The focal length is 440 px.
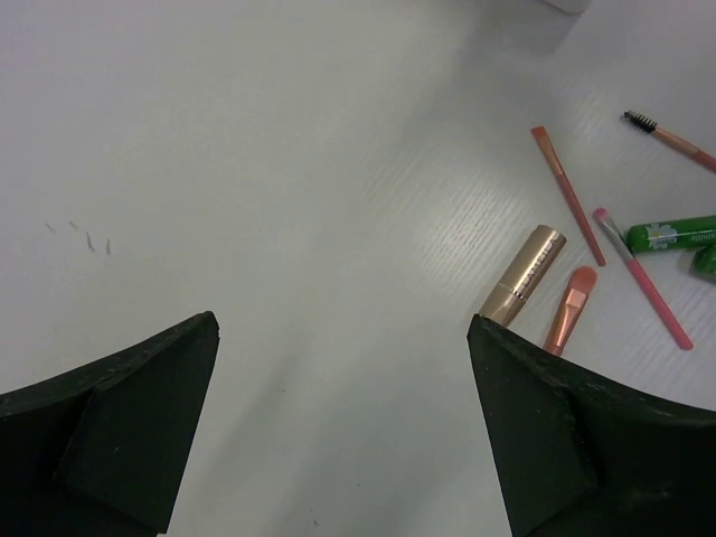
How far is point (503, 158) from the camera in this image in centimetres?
30.4

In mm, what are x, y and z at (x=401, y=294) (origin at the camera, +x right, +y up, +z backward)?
(27, -18, -308)

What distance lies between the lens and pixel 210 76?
34.3 centimetres

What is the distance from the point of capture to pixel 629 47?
0.297 metres

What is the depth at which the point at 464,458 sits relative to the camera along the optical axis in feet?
0.959

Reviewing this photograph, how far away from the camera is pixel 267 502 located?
12.19 inches

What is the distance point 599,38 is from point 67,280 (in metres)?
0.437

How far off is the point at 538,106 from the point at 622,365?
7.19 inches

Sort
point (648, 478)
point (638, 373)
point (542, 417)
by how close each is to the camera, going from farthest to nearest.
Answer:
point (638, 373), point (542, 417), point (648, 478)

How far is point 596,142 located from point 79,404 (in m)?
0.322

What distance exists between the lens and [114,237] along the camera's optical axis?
1.130 ft

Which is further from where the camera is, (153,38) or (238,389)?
(153,38)

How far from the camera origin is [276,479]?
1.017 ft

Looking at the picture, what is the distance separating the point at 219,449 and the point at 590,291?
0.281 m

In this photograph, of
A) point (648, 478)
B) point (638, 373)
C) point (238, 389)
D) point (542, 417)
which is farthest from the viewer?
point (238, 389)

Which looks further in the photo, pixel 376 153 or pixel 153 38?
pixel 153 38

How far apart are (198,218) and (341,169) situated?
0.382 feet

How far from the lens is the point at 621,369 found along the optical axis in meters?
0.282

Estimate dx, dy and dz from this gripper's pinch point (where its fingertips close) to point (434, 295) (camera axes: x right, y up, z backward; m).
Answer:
(0.057, 0.000, -0.155)

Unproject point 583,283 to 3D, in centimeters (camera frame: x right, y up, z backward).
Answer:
(14.6, -1.0, -28.8)

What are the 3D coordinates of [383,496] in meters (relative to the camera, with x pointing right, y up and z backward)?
(0.014, -0.155, -0.298)

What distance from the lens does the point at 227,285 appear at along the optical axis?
12.89 inches

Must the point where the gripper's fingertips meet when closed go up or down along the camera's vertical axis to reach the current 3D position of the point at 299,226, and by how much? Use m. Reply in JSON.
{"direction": "up", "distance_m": 0.050}

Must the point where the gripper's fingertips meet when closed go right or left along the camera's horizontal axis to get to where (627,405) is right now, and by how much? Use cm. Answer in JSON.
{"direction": "right", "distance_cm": 5.1}

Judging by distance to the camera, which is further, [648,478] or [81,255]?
[81,255]

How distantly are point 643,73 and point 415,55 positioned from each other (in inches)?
6.14

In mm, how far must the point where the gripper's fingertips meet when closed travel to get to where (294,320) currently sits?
175
